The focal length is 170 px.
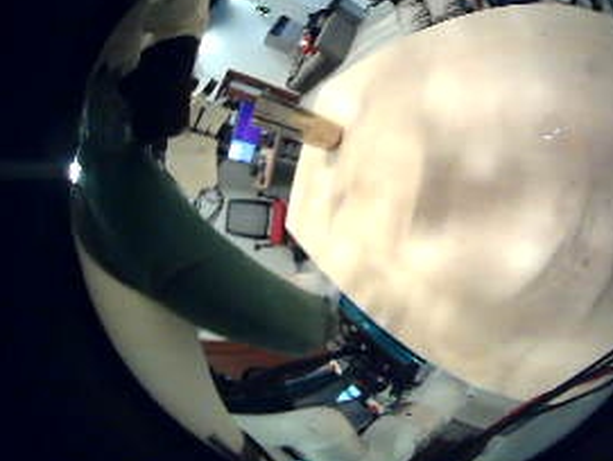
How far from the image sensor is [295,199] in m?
0.827

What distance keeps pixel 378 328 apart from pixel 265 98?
0.681 metres

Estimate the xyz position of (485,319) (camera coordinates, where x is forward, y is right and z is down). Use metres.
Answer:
(0.147, 0.228, 0.157)

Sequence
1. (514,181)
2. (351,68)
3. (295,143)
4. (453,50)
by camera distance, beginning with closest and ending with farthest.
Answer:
1. (514,181)
2. (453,50)
3. (351,68)
4. (295,143)

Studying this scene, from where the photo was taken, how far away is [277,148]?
1.374 m

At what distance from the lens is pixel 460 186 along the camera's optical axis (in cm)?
17.6

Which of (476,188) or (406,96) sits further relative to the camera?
(406,96)

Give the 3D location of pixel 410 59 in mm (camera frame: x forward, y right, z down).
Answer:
(225, 221, -425)

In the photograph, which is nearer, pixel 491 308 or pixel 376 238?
pixel 491 308

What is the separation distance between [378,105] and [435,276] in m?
0.433

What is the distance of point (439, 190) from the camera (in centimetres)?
21.0

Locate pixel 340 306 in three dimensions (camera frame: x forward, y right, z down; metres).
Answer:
(0.558, 0.095, 0.253)

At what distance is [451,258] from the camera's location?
0.199m

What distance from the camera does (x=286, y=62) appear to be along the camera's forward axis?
3.084 m

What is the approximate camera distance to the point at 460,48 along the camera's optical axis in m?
0.105

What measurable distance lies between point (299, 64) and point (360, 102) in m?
3.881

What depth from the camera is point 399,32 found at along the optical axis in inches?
33.36

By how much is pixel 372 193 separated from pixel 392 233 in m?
0.110

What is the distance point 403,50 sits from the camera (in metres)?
0.239

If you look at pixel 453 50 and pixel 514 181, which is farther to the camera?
pixel 453 50

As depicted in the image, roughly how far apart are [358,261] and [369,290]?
7.5cm

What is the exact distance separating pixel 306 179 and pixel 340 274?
1.400ft

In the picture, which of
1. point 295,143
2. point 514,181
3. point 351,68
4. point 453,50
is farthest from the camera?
point 295,143
